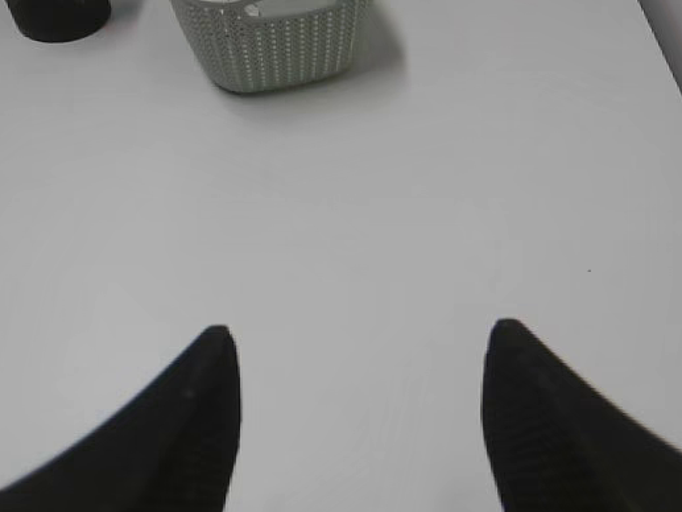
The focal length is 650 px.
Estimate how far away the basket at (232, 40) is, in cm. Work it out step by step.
True size ≈ 13.0 cm
Edges: (178, 18), (363, 18)
Apparent size = 363 − 178 = 185 px
Distance = focal length × true size / apparent size = 650 × 13.0 / 185 = 45.7 cm
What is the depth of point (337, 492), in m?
0.321
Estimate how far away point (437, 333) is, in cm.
37.6
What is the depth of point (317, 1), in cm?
46.1
